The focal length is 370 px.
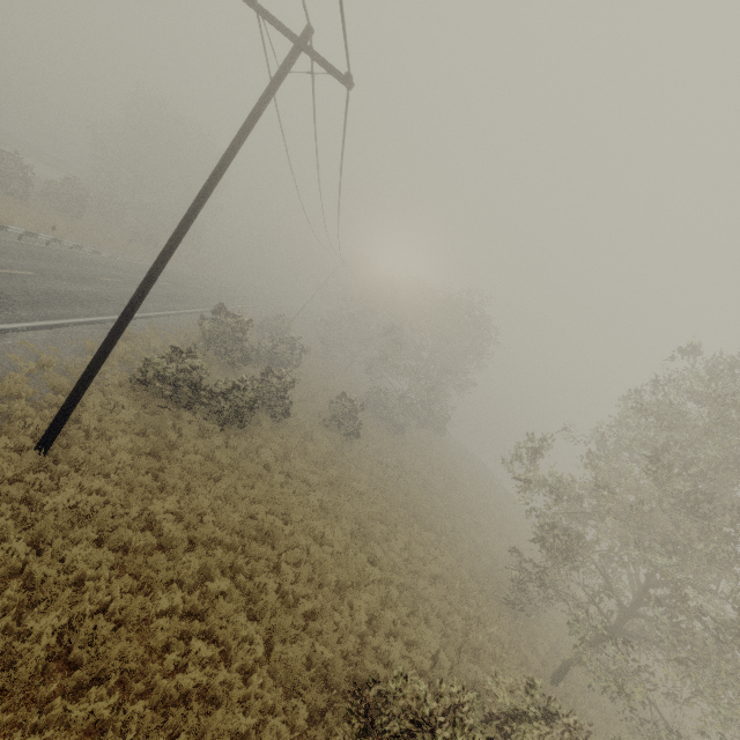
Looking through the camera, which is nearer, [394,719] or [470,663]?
[394,719]

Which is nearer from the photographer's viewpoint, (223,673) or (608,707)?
(223,673)

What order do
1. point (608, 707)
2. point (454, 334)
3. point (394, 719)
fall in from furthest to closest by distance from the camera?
1. point (454, 334)
2. point (608, 707)
3. point (394, 719)

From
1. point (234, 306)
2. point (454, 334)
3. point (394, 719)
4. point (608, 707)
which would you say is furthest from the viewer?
point (234, 306)

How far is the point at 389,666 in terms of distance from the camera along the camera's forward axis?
413 inches

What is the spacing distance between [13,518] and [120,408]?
567 centimetres

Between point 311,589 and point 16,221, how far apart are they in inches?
1073

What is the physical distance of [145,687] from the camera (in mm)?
6844

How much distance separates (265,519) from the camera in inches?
474

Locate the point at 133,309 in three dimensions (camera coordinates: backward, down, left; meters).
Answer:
(-9.14, -1.50, 5.84)

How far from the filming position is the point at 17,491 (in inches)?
321

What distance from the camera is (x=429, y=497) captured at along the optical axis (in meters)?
24.4

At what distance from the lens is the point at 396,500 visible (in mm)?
20297

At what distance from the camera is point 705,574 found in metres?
11.4

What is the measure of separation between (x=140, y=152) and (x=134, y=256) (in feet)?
52.2

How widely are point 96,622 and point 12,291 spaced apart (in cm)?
1504

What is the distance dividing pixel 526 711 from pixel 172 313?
27.5m

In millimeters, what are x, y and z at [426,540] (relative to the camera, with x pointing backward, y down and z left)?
(-18297, 8434, -2773)

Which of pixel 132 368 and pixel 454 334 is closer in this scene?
pixel 132 368
